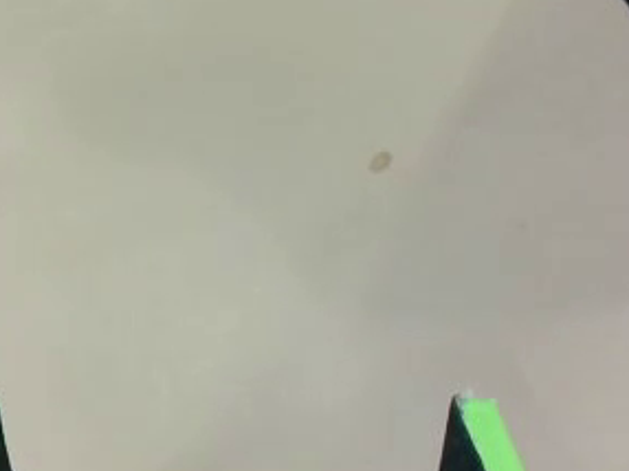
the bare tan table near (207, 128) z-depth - 501 mm
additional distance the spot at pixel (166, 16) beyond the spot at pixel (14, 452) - 101 mm
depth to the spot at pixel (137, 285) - 465 mm
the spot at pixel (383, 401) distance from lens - 455 mm
